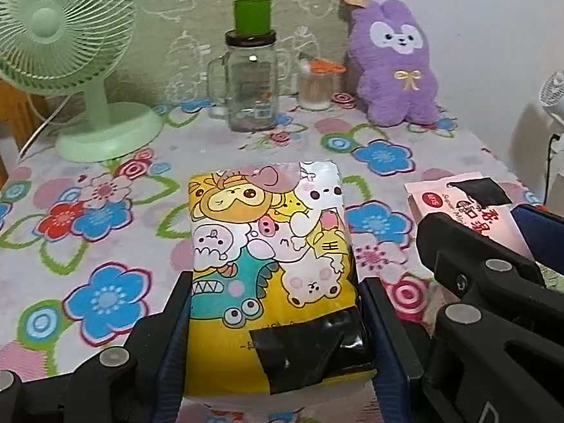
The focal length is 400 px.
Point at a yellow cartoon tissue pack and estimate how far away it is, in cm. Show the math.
Location: (274, 316)
Edges: (192, 292), (353, 280)
Apparent span = sqrt((353 - 192)**2 + (292 - 280)**2) = 161 px
Real span ~ 4.3 cm
Depth = focal length * real span / apparent span = 400 * 4.3 / 161 = 10.7 cm
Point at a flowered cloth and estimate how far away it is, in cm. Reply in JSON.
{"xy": [77, 248], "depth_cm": 36.9}
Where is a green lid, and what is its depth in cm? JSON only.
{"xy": [249, 13], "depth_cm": 49.5}
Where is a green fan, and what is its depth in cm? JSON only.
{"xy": [55, 1], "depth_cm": 35.4}
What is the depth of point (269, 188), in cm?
12.5
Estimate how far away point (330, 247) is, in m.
0.112
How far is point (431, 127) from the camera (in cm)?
59.0
